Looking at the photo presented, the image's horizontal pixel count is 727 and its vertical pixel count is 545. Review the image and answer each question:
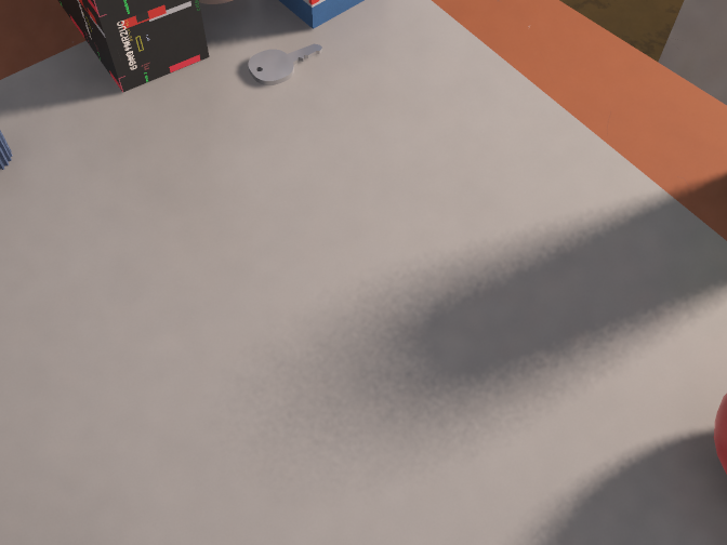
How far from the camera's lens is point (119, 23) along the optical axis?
18.93 inches

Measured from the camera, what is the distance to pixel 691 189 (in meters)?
0.49

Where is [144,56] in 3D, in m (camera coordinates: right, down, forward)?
(-0.131, -0.130, 0.508)

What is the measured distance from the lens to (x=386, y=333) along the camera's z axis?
1.423 ft

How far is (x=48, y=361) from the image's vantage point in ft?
1.39

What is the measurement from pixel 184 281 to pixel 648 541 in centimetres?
26.6

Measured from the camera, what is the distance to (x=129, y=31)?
0.49 metres

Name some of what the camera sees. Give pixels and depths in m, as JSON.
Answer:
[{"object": "key", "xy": [278, 64], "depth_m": 0.532}]

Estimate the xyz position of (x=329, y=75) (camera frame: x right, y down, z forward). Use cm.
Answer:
(-2.2, -12.6, 53.3)

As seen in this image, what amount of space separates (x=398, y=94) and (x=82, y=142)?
19.2 cm

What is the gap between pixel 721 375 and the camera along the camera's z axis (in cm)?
42.3

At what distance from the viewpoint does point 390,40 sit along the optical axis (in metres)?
0.55

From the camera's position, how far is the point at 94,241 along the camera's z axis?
461 mm
